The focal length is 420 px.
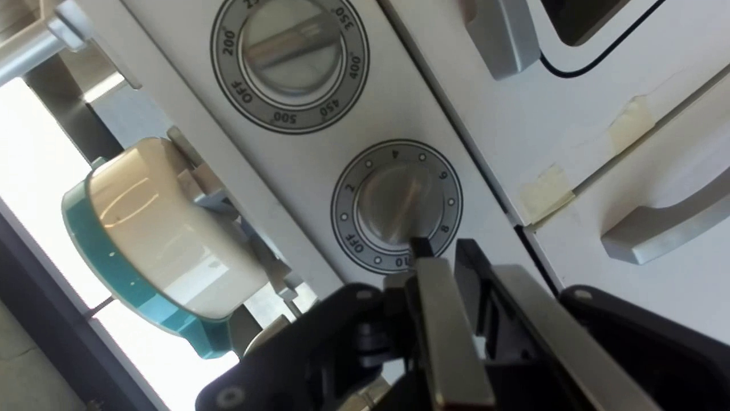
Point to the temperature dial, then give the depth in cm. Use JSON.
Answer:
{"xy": [293, 48], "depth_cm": 14.0}

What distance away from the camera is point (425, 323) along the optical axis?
98mm

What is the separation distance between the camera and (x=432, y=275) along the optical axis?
0.130 m

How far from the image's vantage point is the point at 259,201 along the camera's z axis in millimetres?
154

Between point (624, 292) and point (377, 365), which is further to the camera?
point (624, 292)

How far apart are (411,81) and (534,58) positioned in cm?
4.6

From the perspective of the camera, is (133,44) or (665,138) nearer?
(133,44)

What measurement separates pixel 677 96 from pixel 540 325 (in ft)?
0.524

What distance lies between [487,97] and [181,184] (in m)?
0.150

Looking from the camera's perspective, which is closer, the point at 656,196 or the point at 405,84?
the point at 405,84

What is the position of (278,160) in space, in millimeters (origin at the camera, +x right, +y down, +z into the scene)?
(-33, -17, 157)

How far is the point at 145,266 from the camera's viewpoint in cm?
20.7

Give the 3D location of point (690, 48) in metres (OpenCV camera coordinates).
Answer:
(0.147, -0.072, 0.191)

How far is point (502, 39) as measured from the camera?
152mm

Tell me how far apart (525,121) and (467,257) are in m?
0.066

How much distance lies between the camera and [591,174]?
18.9 cm

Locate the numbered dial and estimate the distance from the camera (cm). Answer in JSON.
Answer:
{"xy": [393, 197], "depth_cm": 16.7}

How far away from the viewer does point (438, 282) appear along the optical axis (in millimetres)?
124

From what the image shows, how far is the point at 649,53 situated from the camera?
0.186m
